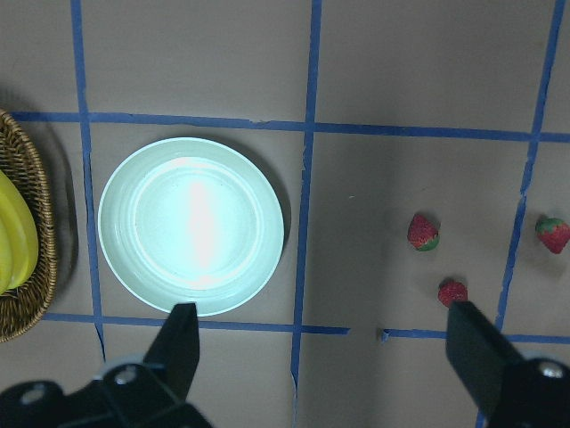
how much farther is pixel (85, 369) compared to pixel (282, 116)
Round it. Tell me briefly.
Close to 8 cm.
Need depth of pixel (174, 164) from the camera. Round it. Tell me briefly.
It's roughly 44 cm from the lens.
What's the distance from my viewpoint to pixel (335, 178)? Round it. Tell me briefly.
45 cm from the camera.
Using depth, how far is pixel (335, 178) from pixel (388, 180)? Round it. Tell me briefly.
Close to 6 cm.
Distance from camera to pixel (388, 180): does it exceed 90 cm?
no
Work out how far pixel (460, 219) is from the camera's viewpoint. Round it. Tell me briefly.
About 46 cm from the camera.
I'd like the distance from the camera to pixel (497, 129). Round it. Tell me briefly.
It's 44 cm away.
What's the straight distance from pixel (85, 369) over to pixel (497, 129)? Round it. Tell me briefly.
Straight line: 56 cm.
